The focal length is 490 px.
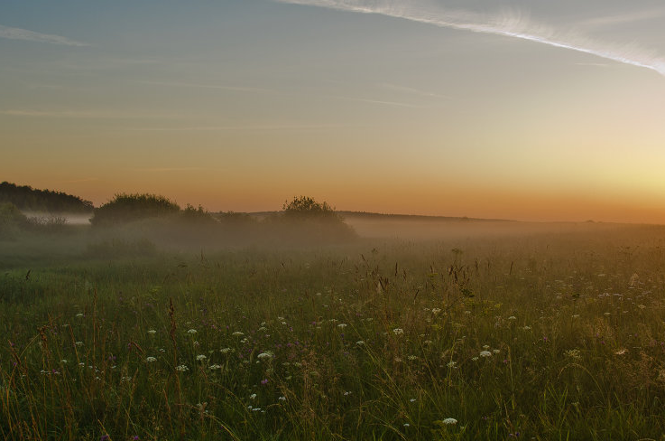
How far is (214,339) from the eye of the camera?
599 centimetres

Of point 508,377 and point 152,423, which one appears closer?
point 152,423

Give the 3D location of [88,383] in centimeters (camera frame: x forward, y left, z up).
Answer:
(432, 224, -150)

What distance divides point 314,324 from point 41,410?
317 centimetres

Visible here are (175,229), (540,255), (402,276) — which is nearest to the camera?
(402,276)

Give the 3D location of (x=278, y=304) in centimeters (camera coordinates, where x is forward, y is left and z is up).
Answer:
(788, 90, -138)

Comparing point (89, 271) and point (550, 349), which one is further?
point (89, 271)

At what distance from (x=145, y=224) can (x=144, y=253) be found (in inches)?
614

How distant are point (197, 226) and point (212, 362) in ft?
106

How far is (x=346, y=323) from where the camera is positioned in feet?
20.3

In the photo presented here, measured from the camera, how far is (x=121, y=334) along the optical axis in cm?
632

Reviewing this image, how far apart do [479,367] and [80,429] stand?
3.54 metres

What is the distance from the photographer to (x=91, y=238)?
1293 inches

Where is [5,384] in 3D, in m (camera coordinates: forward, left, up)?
(3.86, 2.72, -1.37)

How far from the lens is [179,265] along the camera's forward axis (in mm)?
15195

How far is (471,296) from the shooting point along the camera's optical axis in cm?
679

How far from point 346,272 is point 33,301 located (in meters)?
6.66

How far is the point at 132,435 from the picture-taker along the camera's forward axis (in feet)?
11.2

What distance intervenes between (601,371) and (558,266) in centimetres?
750

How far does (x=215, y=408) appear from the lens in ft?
13.1

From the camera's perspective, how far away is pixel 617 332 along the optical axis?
5.70 meters

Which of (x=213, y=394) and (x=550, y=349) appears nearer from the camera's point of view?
(x=213, y=394)

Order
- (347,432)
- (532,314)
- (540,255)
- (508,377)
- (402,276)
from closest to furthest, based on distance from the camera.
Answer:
(347,432) → (508,377) → (532,314) → (402,276) → (540,255)
